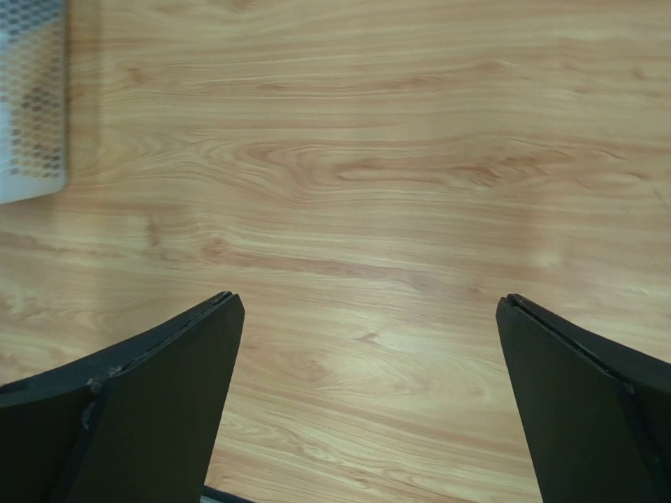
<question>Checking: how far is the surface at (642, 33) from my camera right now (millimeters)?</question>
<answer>around 323 mm</answer>
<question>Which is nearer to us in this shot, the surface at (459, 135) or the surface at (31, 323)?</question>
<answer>the surface at (459, 135)</answer>
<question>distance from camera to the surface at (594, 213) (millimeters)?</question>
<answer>around 344 mm</answer>
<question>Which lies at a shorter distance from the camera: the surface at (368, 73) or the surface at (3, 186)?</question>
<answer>the surface at (368, 73)</answer>
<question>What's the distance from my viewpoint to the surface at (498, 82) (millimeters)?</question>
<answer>around 369 mm</answer>
